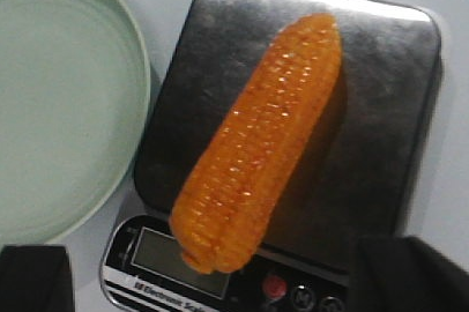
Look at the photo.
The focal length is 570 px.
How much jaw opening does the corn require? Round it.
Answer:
roughly 4 cm
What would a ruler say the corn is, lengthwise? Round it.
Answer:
roughly 14 cm
